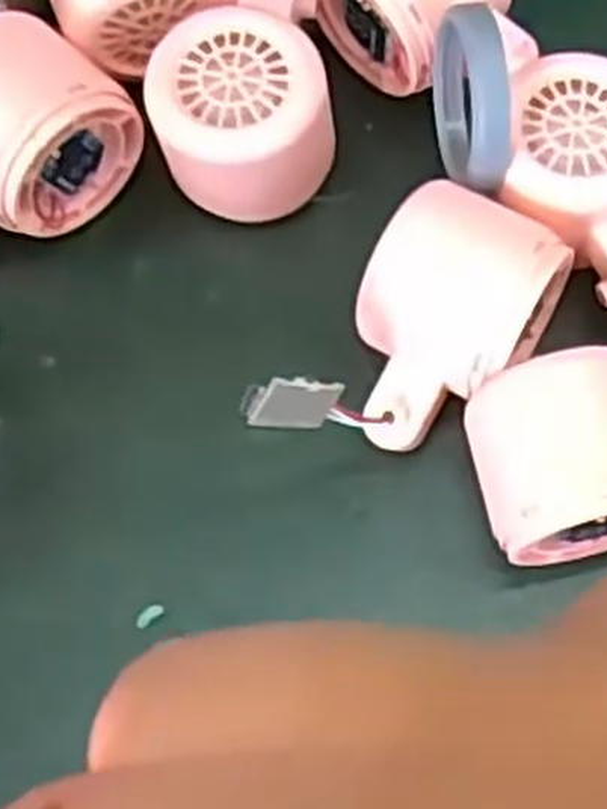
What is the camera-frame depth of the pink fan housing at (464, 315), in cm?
36.1
